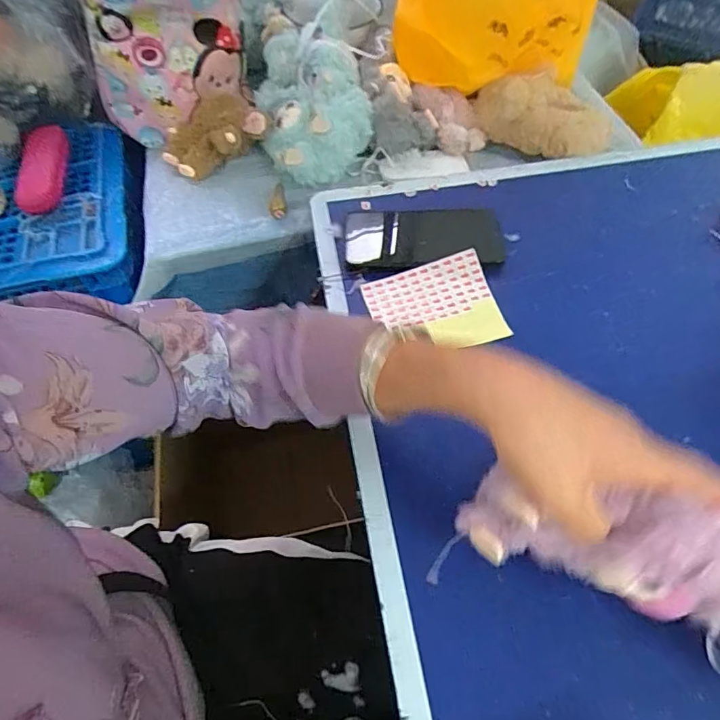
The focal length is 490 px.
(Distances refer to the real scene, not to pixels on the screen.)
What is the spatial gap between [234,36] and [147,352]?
0.481 metres

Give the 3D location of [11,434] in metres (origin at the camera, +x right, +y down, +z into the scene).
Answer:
(-0.159, 0.034, 0.223)

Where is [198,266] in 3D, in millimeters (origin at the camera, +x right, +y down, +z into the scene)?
(-188, -109, 570)

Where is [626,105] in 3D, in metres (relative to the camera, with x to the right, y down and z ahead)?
(0.529, -0.504, 0.970)

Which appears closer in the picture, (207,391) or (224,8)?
(207,391)

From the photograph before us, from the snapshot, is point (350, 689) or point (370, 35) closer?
point (350, 689)

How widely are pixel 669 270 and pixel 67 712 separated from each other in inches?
23.42

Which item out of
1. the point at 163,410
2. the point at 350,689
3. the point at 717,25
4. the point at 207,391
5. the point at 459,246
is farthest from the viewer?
the point at 717,25

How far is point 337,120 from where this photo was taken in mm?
571

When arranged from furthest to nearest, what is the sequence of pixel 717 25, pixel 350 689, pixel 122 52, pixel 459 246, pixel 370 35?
pixel 717 25, pixel 370 35, pixel 122 52, pixel 459 246, pixel 350 689

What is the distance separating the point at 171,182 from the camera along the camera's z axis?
1.971 ft

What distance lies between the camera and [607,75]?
1.267m

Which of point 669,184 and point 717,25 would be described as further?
point 717,25

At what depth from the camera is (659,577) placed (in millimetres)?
273

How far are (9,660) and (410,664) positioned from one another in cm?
23.0

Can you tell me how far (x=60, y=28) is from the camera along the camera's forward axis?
57.7cm

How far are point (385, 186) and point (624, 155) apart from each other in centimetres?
29.3

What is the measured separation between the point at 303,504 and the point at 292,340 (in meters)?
0.687

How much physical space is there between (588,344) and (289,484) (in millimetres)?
667

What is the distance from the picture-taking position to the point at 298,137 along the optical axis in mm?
586

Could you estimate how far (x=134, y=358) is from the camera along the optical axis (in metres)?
0.288

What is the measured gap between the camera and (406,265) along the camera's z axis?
1.633ft

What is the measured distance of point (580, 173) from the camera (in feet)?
1.867
